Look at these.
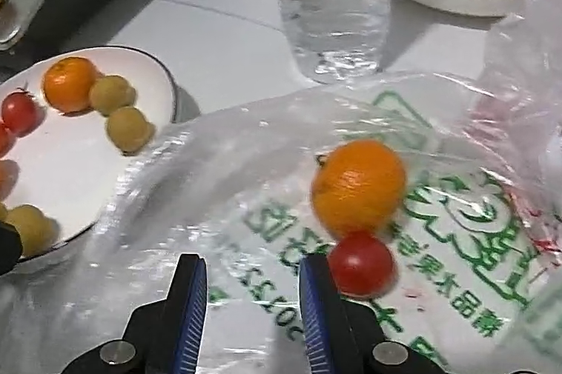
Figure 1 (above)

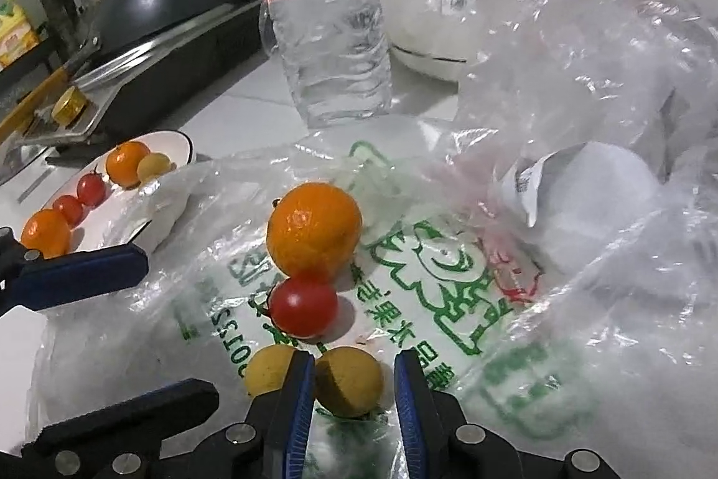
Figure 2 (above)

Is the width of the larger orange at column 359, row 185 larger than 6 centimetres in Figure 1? No
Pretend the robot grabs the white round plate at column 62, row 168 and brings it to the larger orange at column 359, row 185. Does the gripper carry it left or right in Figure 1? Right
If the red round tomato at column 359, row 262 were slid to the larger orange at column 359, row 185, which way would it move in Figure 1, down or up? Up
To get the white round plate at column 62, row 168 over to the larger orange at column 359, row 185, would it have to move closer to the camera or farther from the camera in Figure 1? Closer
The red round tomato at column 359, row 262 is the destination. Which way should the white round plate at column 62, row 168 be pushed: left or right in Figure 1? Right
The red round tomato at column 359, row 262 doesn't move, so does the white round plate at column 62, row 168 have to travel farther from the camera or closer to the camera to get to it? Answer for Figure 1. Closer
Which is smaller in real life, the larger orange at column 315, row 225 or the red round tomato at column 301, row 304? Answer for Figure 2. The red round tomato
